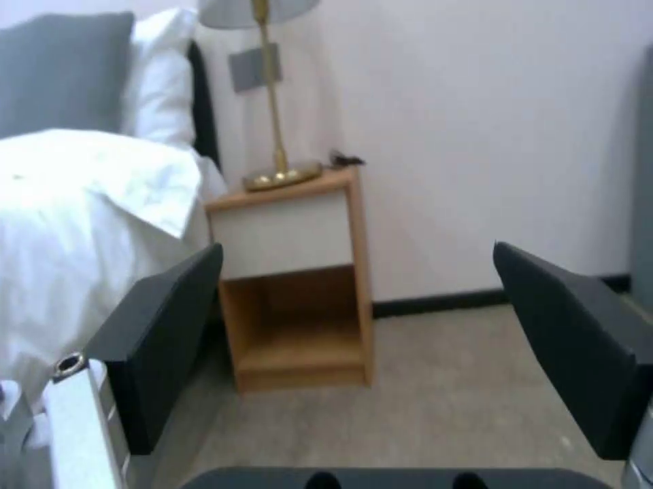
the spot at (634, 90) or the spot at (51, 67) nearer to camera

the spot at (51, 67)

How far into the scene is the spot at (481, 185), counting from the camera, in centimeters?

roughly 106.4 centimeters

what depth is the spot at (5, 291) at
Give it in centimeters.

roughly 42.7 centimeters

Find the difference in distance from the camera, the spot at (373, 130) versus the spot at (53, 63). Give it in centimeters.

roughly 27.5 centimeters

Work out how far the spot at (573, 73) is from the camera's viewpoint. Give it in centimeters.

roughly 96.0 centimeters

